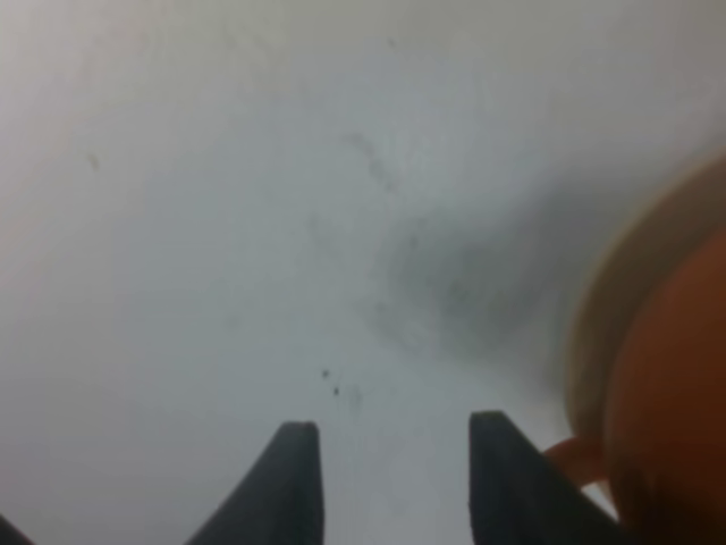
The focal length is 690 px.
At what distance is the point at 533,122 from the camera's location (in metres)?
0.145

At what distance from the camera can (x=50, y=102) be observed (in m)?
0.180

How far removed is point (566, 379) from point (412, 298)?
0.130 feet

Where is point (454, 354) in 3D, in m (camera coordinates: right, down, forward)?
(0.021, 0.020, 0.166)

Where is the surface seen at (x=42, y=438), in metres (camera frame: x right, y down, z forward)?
(-0.100, 0.051, 0.216)

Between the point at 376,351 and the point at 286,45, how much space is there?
0.247 feet

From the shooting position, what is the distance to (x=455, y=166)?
15.3cm

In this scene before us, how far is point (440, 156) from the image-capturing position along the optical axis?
153 mm

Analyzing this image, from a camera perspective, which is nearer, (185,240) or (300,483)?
(300,483)

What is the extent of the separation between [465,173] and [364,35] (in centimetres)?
3.7

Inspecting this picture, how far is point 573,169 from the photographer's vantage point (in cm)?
14.6

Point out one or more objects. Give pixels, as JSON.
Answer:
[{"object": "loop handle", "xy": [576, 460]}]

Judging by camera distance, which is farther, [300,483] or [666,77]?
[666,77]

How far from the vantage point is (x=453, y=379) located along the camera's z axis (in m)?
0.168

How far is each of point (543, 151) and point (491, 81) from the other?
0.060 ft

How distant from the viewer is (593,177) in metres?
0.145

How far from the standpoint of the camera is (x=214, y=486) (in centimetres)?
20.0

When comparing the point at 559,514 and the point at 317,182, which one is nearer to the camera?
the point at 559,514
